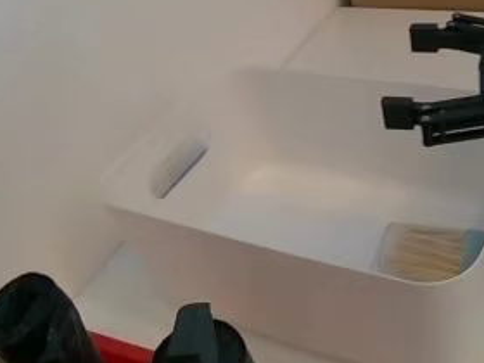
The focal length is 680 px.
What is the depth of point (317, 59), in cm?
87.1
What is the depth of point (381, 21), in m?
0.930
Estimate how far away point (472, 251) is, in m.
0.481
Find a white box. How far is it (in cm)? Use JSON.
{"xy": [239, 241], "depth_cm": 43.4}
